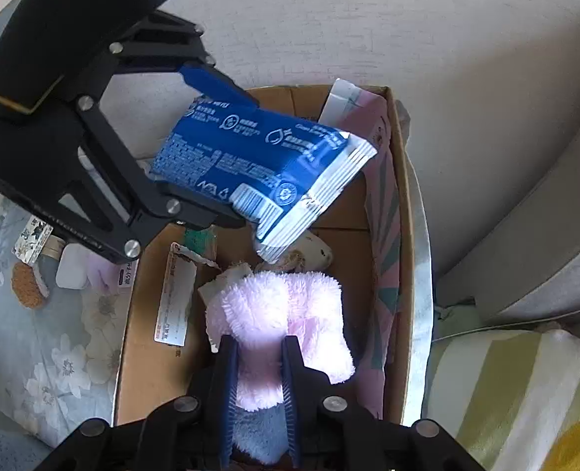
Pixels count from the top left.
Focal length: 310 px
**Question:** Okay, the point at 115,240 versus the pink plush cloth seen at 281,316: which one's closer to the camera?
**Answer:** the point at 115,240

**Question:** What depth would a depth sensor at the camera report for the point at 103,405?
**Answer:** 0.233 metres

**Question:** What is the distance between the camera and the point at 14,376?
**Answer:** 0.259 metres

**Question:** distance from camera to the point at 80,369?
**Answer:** 0.253 metres

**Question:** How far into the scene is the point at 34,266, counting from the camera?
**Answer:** 0.287 metres

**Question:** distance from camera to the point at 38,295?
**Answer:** 0.284 metres

